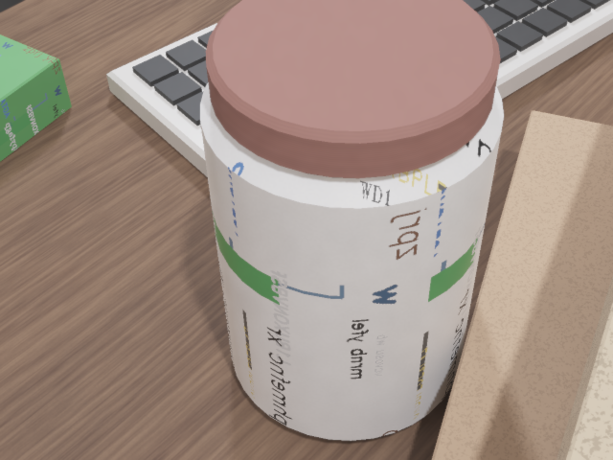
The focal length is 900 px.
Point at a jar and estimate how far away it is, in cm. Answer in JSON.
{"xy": [350, 201], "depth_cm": 22.1}
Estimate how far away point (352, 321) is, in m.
0.253
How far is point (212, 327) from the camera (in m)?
0.340
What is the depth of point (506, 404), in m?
0.272
